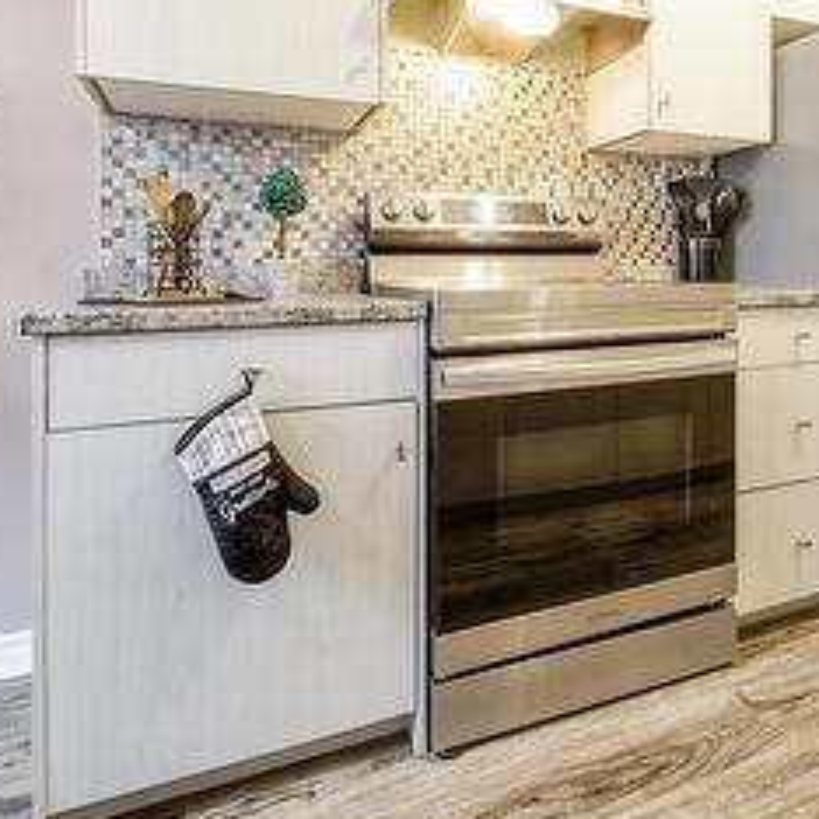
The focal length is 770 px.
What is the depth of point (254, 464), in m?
1.259
